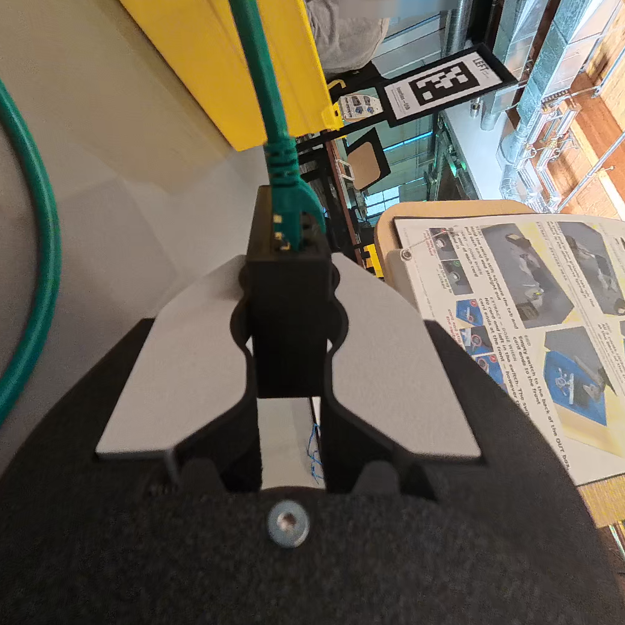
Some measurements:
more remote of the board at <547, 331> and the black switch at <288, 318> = board
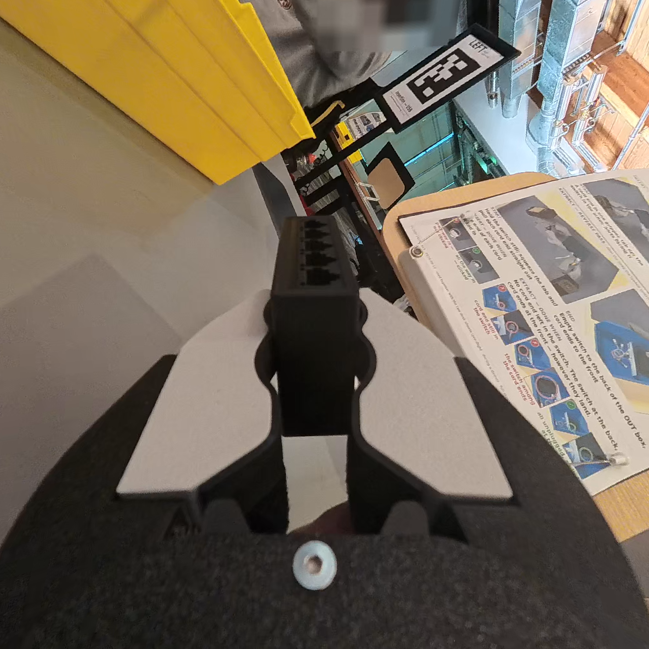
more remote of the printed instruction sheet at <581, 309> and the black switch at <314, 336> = printed instruction sheet
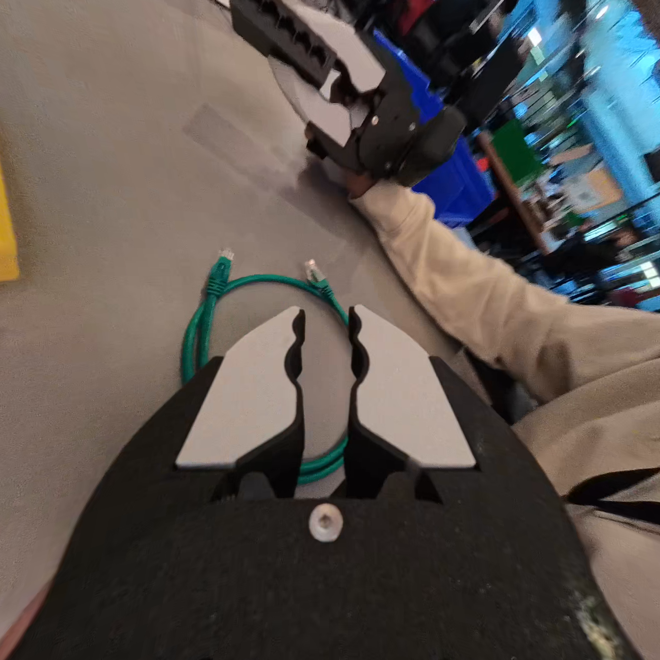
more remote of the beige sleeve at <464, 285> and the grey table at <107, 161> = beige sleeve
